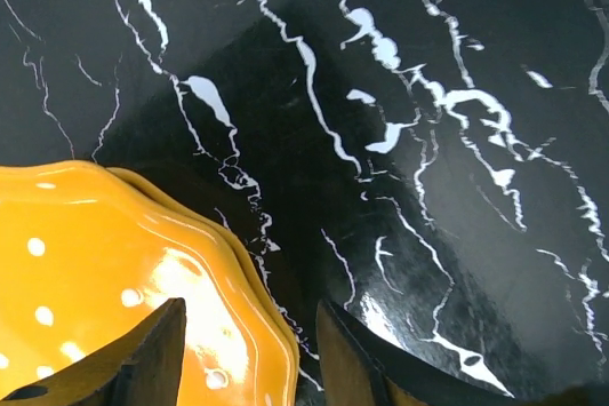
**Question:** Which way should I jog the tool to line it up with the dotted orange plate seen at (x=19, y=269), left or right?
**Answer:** Left

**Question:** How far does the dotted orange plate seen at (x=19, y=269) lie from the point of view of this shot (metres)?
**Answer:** ~0.187 m

